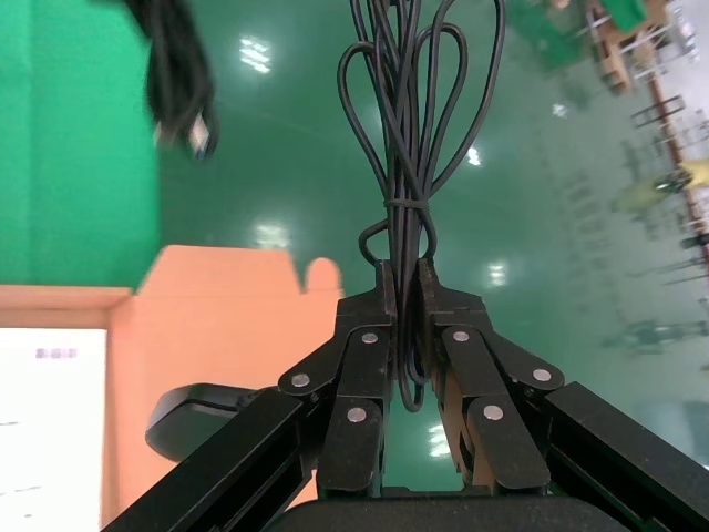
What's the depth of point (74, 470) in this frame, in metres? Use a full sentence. The estimated depth of point (74, 470) from the camera is 0.398 metres.
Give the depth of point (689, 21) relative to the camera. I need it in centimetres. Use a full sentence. The range from the camera to point (689, 21) is 382.8 centimetres.
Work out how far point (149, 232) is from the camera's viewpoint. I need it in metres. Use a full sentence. Point (149, 232) has a depth from the camera of 0.506 metres.
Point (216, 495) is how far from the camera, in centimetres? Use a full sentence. Relative to the camera, point (216, 495) sits at a depth of 7.7 centimetres.
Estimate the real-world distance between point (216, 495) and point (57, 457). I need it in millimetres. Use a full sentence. Point (216, 495) and point (57, 457) are 400 millimetres apart.
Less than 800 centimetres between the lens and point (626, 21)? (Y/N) Y.
